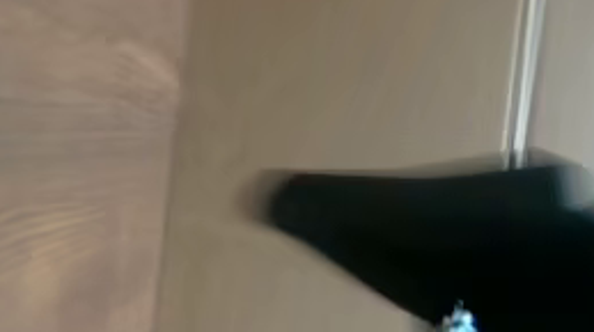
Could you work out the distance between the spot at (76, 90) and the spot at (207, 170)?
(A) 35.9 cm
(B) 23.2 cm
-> (A)
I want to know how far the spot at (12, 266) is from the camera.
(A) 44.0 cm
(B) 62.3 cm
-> (B)
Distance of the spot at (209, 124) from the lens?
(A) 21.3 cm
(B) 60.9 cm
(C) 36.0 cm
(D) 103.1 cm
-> (D)
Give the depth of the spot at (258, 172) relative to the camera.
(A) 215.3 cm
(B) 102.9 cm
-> (B)
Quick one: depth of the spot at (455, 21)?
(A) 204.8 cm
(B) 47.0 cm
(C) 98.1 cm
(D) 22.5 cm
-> (C)
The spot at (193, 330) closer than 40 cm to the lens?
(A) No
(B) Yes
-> (A)
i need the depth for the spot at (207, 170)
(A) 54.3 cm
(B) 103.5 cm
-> (B)
